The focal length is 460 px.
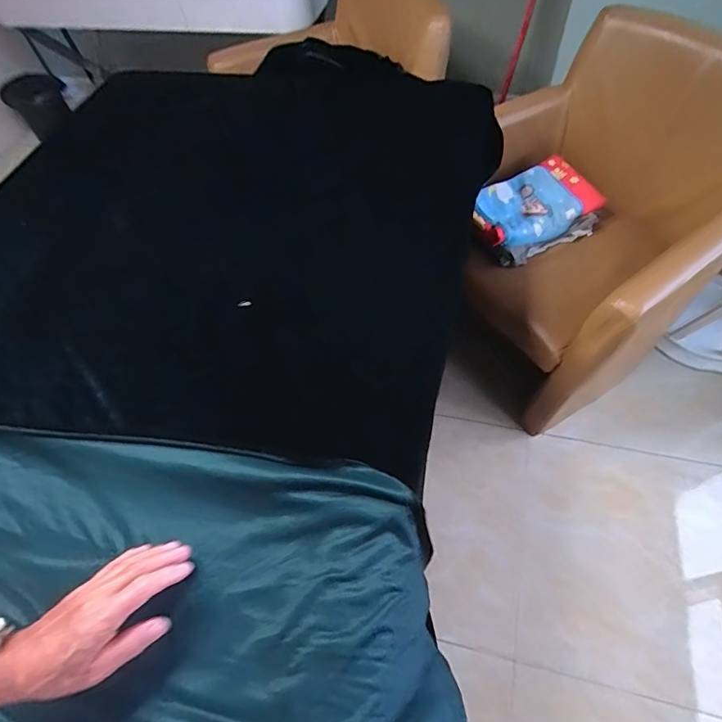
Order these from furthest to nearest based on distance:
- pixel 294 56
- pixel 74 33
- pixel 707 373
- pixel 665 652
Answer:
1. pixel 74 33
2. pixel 707 373
3. pixel 294 56
4. pixel 665 652

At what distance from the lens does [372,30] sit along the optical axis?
53.27 inches

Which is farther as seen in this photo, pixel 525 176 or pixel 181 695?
pixel 525 176

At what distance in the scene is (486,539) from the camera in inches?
49.00

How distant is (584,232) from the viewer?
117.3 cm

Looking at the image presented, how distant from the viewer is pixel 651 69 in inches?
41.95

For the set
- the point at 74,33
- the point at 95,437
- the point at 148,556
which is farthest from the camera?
the point at 74,33

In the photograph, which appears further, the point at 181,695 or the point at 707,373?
the point at 707,373

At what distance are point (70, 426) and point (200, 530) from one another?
241 mm

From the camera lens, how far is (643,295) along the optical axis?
852 mm

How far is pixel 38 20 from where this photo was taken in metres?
1.740

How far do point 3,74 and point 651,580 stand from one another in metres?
3.177

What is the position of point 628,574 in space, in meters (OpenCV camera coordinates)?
(0.687, 0.548, 1.181)

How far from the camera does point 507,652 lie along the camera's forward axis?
1.101 m

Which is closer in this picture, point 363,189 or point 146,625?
point 146,625

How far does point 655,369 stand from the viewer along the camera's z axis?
1.420 metres

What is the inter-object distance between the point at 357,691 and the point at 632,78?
4.462ft

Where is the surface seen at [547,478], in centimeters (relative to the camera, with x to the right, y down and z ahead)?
(53.0, 33.4, 130.7)

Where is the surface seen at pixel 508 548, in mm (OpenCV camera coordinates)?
(397, 505, 1236)

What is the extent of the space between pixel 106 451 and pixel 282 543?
27.0cm

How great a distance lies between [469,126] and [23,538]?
3.744ft

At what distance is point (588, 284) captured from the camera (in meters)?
1.125

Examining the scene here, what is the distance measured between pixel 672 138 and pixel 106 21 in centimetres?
192.4
